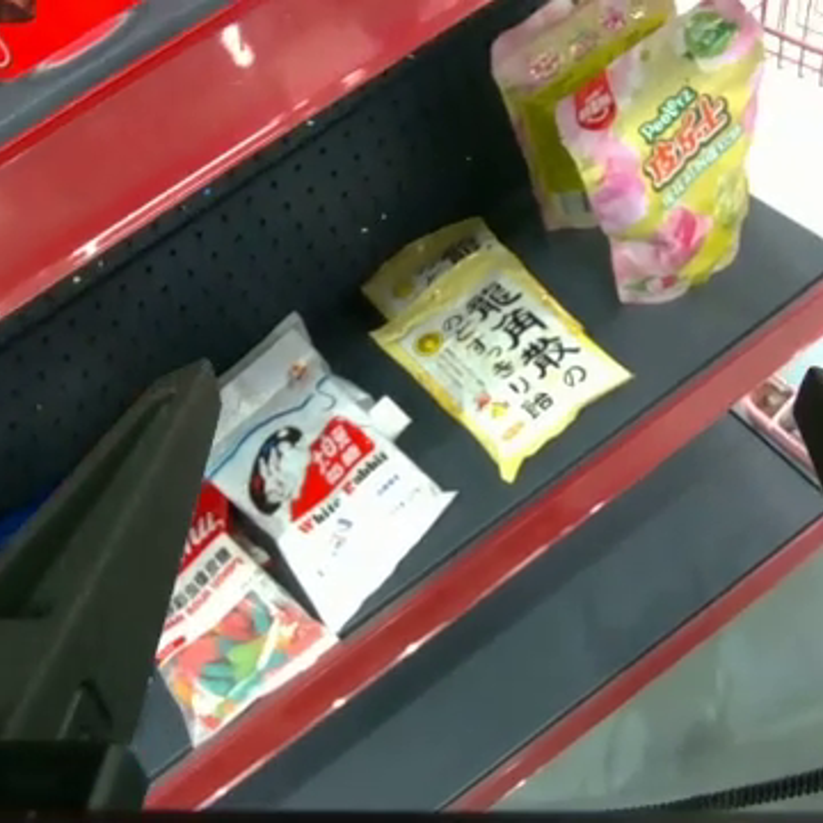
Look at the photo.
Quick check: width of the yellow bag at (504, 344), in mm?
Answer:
130 mm
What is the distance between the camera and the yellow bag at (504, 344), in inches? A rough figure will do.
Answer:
25 in
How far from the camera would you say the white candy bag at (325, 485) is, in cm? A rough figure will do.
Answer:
59 cm
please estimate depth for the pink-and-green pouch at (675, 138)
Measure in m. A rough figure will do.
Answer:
0.54 m
